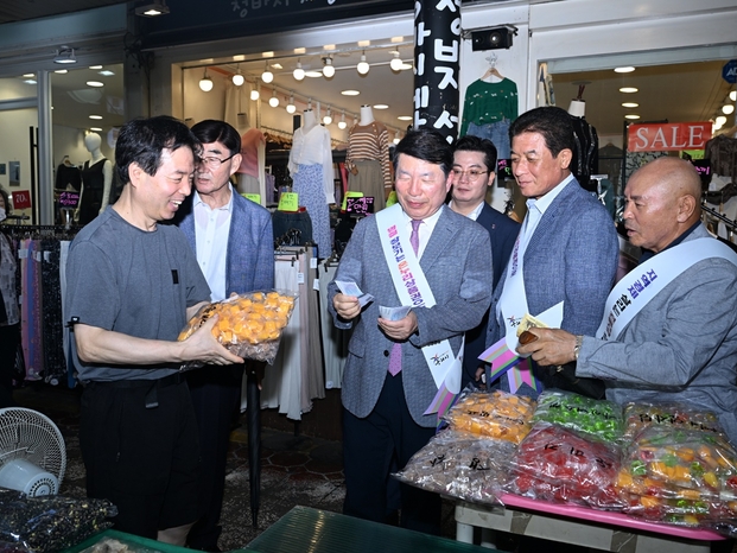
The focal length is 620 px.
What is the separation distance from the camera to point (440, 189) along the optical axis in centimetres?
246

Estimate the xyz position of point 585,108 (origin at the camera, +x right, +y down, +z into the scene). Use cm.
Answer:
(187, -145, 532)

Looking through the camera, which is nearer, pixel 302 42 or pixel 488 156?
pixel 488 156

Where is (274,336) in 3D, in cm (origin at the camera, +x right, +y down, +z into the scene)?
(-32, 21, 213)

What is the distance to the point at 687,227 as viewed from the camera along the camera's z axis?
2.02 meters

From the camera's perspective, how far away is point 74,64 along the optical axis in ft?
25.2

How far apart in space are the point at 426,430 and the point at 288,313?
73 cm

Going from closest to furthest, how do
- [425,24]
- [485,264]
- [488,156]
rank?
[485,264] < [488,156] < [425,24]

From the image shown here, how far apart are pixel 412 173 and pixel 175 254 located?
956mm

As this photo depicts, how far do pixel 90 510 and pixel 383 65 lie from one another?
20.7 feet

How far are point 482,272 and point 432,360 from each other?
41 centimetres

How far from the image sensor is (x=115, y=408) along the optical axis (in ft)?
6.56

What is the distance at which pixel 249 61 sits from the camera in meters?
6.73

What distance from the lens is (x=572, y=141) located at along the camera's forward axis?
2.50 meters

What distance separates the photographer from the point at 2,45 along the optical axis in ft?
26.4

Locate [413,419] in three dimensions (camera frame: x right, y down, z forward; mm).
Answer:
(178, 566, 2435)

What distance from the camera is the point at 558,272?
2.36m

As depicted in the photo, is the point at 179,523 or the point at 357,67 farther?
the point at 357,67

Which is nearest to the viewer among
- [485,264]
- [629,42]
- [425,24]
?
[485,264]

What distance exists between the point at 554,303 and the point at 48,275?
4570 millimetres

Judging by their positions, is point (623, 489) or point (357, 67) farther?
point (357, 67)

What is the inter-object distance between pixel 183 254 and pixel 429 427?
1161mm

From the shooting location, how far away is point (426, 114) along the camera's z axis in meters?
4.05
